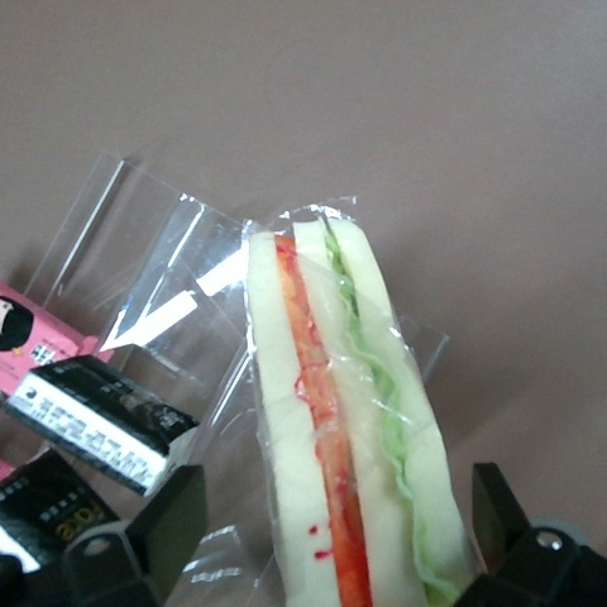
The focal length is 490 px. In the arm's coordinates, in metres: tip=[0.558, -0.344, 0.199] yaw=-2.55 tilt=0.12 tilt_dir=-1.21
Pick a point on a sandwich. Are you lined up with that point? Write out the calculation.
Sandwich: at (369, 531)
Where the gripper would land: (342, 471)
Offset right in the image ≈ 0.007 m
Offset up in the image ≈ -0.005 m
Image right, in the arm's axes = (cos(yaw), sin(yaw)) = (cos(-2.55), sin(-2.55)) = (-0.830, -0.558)
Image up, in the arm's axes = (-sin(yaw), cos(yaw)) = (0.558, -0.830)
Move = offset right × image right + offset up × image up = 0.007 × (-0.830, -0.558) + (-0.005) × (0.558, -0.830) = (-0.009, 0.000) m
Goal = tip + move = (0.558, -0.344) + (-0.009, 0.000) = (0.549, -0.344) m
Distance to move = √((-0.009)² + 0.000²) = 0.009 m
Lined up (within 0.02 m)? 0.009 < 0.02, so yes
